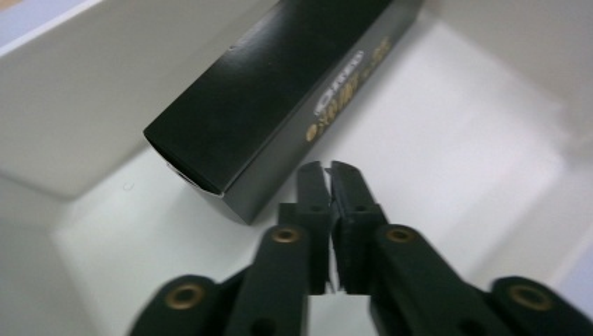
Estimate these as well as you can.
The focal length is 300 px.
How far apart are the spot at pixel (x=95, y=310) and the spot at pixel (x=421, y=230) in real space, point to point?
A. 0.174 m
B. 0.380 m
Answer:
A
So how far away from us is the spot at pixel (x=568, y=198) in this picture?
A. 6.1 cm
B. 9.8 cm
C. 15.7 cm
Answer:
C
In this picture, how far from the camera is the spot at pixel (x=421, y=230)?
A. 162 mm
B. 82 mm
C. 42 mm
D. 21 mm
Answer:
A
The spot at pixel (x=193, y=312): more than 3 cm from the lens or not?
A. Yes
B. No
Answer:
A
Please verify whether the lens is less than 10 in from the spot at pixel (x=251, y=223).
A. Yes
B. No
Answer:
A
